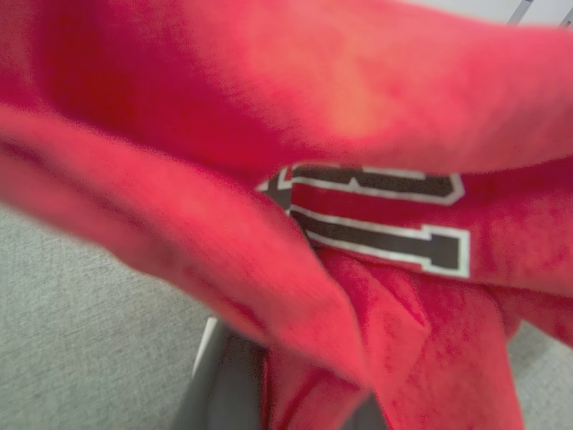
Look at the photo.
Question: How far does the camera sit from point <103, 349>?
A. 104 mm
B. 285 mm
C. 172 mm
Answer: A.

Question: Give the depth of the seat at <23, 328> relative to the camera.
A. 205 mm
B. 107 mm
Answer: B.

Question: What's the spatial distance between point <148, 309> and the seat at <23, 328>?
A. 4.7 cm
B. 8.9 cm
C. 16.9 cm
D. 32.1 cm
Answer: A.

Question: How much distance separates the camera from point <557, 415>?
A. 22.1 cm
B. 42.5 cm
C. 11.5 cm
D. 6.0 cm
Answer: C.

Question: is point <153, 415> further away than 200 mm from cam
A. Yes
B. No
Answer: B.

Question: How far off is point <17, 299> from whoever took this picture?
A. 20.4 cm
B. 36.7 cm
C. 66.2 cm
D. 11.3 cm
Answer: D.

